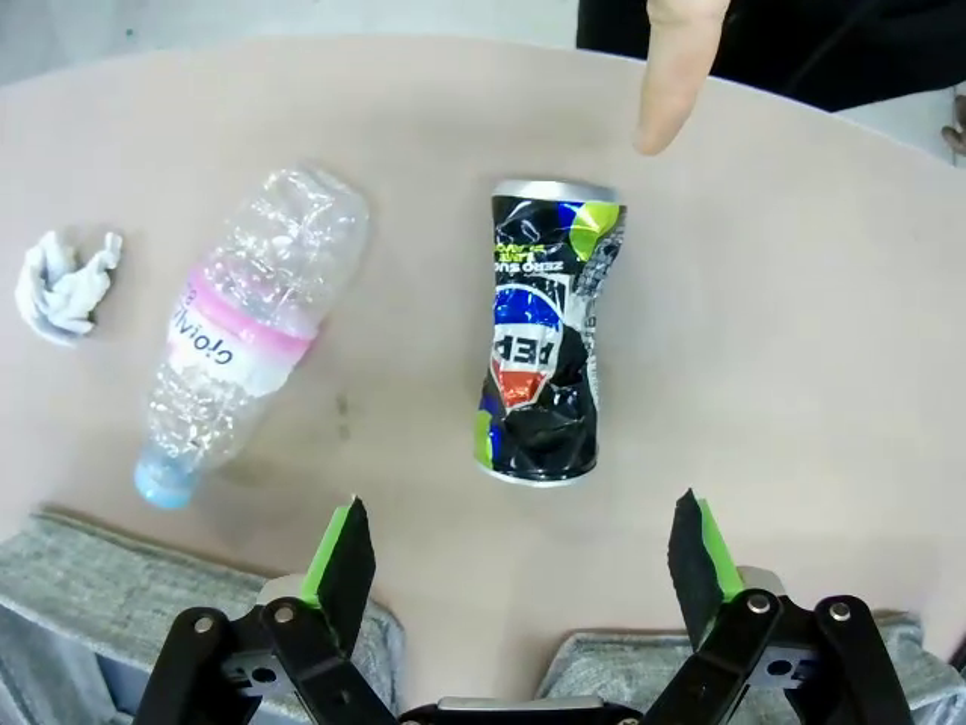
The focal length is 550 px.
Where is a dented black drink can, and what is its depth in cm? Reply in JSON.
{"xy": [544, 340], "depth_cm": 19.4}
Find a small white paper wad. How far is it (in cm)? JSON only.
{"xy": [65, 281], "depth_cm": 20.9}
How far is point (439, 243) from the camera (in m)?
0.229
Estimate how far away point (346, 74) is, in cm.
21.2
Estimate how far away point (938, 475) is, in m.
0.247
